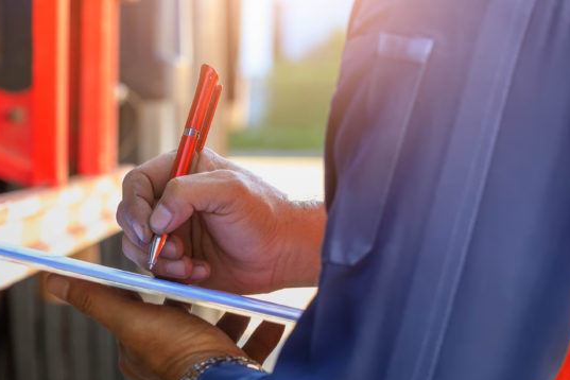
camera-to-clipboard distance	109.2 centimeters
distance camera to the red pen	124.4 centimeters
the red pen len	15.4 centimeters
